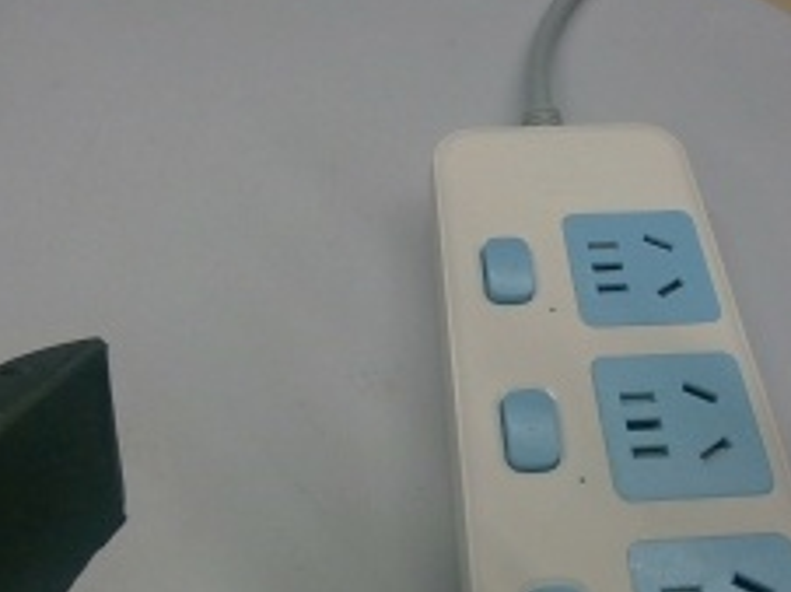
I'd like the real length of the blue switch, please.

about 2 cm

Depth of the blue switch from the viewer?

about 16 cm

